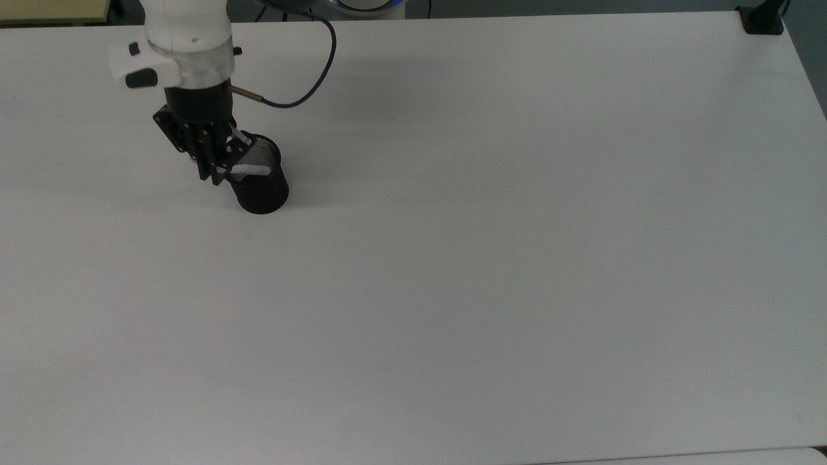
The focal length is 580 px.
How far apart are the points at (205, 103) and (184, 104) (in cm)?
2.3
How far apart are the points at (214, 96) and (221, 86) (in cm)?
2.1
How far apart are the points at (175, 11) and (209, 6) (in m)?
0.032
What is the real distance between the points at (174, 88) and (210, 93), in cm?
4.0
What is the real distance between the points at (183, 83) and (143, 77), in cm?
3.9
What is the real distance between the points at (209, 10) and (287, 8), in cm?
10.4
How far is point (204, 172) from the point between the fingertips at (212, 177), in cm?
1.6
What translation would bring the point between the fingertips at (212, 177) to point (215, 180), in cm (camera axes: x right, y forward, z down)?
0.9, -1.4, 0.5
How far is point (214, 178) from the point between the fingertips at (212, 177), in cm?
2.2
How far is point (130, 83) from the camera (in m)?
0.598
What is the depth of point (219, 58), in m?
0.612
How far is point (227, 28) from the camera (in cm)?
60.6
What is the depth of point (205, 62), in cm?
60.2
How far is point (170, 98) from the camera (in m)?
0.647
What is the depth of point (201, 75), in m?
0.612
